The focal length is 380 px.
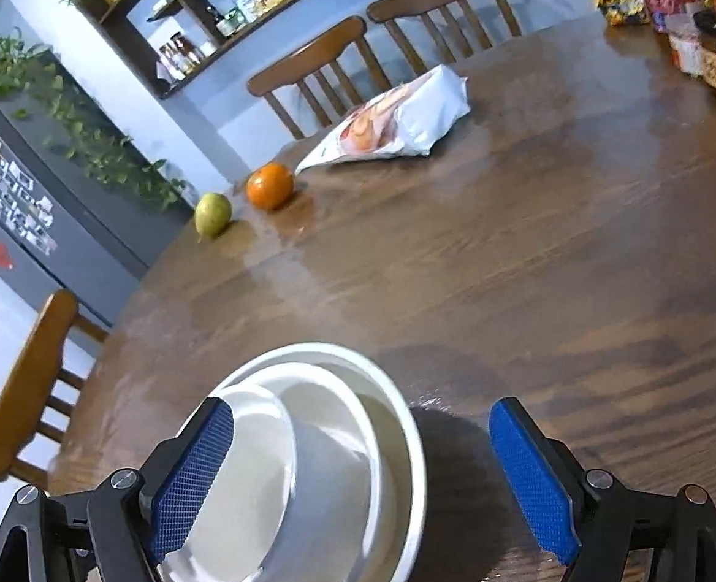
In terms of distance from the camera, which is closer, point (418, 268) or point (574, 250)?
point (574, 250)

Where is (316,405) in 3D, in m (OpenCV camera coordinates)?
(-0.016, 0.045, 0.145)

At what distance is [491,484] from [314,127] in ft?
4.527

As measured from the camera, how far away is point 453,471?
0.487ft

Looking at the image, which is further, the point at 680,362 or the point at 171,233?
the point at 171,233

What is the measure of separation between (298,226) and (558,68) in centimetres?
34.7

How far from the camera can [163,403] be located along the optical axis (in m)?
0.323

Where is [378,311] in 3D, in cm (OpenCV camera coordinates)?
(1.3, 1.3, 24.1)

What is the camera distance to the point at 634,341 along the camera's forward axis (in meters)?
0.135

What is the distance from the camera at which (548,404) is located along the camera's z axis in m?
0.144

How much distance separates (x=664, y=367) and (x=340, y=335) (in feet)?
0.625

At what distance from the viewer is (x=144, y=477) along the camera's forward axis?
0.071 metres

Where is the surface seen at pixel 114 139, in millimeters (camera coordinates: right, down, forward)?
(-955, -600, 1177)

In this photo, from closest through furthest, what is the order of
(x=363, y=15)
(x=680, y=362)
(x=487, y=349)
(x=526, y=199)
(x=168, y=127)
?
(x=680, y=362) < (x=487, y=349) < (x=526, y=199) < (x=363, y=15) < (x=168, y=127)

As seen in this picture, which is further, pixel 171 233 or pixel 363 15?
pixel 171 233

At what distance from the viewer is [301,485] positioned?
0.098 metres

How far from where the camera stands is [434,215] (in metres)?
0.275

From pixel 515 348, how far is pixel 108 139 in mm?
1560

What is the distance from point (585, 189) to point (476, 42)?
1.085 meters

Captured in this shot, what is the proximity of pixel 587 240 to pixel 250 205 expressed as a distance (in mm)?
477

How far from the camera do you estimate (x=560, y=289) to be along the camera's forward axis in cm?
17.6

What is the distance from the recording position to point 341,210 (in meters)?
0.363

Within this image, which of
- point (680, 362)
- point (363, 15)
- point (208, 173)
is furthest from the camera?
point (208, 173)
